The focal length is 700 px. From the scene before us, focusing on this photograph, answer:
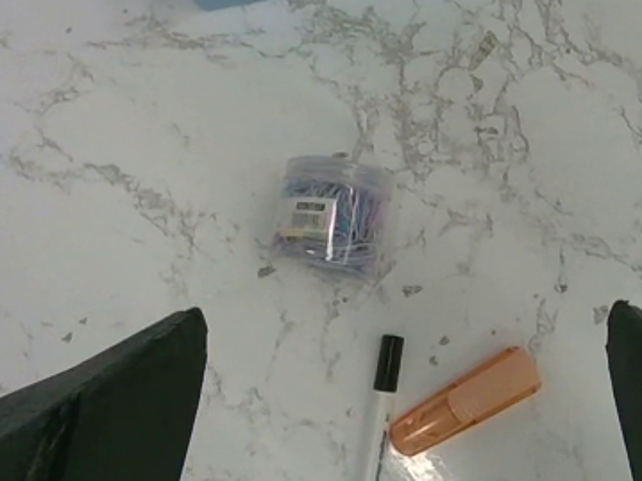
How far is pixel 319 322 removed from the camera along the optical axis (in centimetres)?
40.1

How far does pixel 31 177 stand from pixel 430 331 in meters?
0.267

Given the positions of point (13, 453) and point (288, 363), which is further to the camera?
point (288, 363)

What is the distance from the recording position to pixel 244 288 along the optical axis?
415 millimetres

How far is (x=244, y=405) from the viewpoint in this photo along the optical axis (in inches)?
15.86

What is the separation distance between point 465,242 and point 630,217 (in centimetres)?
9.2

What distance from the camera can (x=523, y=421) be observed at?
36.5cm

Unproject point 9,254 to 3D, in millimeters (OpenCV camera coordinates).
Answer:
(-189, 9, 455)

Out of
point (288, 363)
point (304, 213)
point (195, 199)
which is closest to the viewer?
point (304, 213)

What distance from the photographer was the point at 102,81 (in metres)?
0.463

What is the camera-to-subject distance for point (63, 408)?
0.317ft

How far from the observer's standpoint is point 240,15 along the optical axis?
450 millimetres

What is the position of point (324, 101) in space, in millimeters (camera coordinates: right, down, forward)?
(3, -84, 425)

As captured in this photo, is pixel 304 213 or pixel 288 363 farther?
pixel 288 363

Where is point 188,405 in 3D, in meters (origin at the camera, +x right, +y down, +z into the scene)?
(-0.026, 0.033, 0.143)

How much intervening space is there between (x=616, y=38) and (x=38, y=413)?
1.268ft

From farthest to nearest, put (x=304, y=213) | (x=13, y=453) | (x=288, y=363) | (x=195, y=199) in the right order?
1. (x=195, y=199)
2. (x=288, y=363)
3. (x=304, y=213)
4. (x=13, y=453)

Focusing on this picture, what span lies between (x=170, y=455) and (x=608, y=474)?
0.955 ft

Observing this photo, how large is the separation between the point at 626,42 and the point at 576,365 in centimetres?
18.9

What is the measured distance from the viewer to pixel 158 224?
436 millimetres

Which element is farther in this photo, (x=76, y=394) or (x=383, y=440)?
(x=383, y=440)

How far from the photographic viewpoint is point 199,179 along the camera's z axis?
0.435 meters
